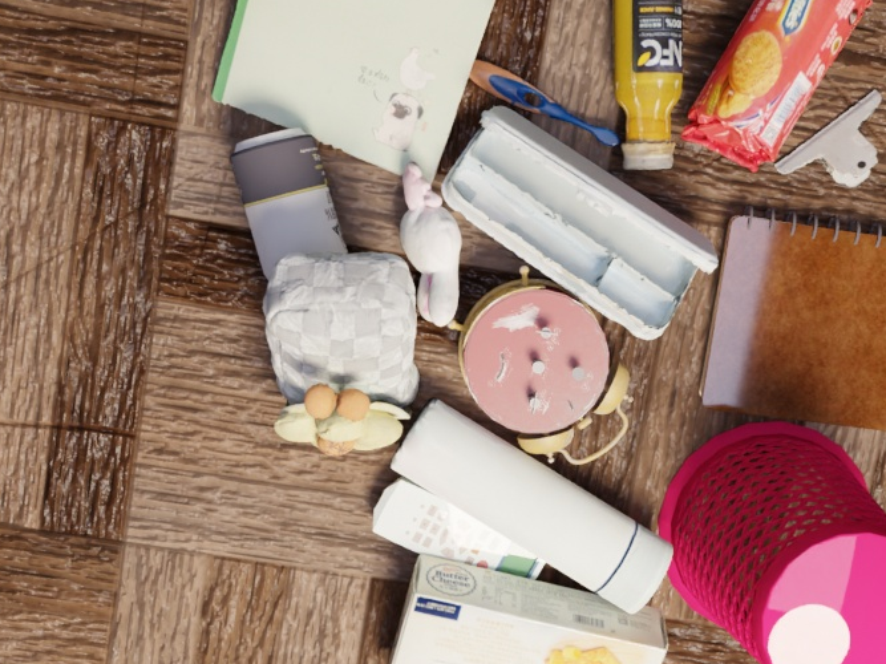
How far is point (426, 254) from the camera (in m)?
0.912
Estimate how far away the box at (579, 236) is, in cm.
90.9
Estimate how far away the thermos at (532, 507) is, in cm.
96.4
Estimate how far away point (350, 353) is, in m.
0.831
